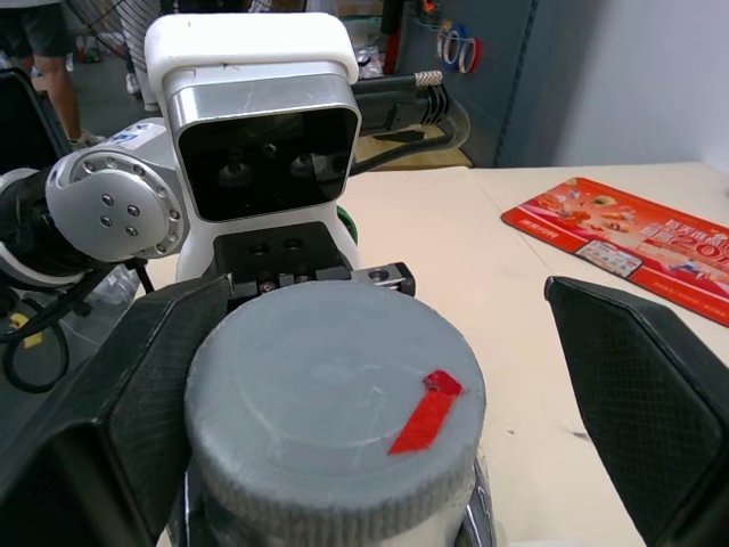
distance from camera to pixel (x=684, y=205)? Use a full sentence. Pixel (x=684, y=205) is at a depth of 62.8 centimetres.
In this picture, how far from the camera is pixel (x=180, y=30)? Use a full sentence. Pixel (x=180, y=30) lies at roughly 9.9 centimetres from the camera.
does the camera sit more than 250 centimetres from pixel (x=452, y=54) no
